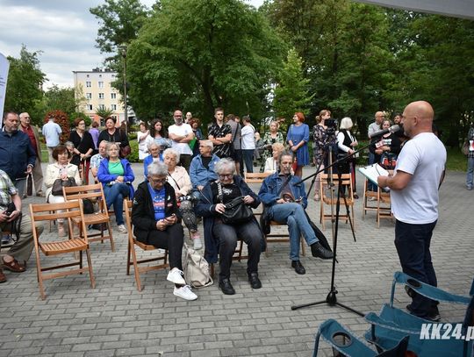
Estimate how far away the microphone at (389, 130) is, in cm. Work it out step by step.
Opposite edges: (370, 138), (400, 125)
Real size across the view: about 27.6 cm
Size in pixels = sqrt((400 - 370)^2 + (138 - 125)^2) = 33 px
Focal length: about 410 px
Depth = focal length * real size / size in pixels = 410 * 27.6 / 33 = 342.9 cm
